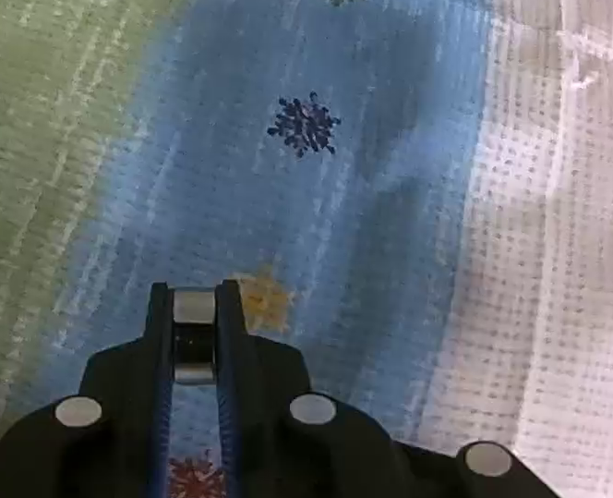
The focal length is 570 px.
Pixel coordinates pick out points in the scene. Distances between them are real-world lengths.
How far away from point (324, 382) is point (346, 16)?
4.95 inches

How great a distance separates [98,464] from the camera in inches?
2.84

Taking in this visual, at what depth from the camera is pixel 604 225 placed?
0.185 metres

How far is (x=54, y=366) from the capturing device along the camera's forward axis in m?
0.164

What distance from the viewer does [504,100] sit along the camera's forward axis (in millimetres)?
191

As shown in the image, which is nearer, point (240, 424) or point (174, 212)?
point (240, 424)

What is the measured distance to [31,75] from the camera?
181mm

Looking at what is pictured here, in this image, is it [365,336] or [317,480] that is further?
[365,336]

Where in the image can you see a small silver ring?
(196, 308)

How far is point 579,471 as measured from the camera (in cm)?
16.5

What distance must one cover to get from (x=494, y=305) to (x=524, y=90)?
0.079 metres

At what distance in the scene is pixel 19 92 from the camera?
0.180m

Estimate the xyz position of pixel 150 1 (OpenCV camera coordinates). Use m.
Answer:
(-0.056, -0.091, 0.190)

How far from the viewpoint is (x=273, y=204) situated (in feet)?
0.585

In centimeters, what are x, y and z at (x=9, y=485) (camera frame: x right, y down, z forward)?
(-3.5, 3.1, 6.0)

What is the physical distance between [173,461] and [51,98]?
13.0 cm

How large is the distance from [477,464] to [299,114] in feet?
0.447
